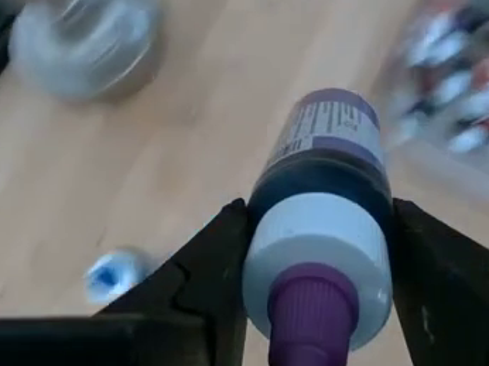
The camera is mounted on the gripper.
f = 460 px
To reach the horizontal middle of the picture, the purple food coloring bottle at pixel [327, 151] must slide left.
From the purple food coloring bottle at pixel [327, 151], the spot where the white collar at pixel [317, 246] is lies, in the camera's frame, 0.4 centimetres to the left, 1.6 centimetres down and 2.1 centimetres back.
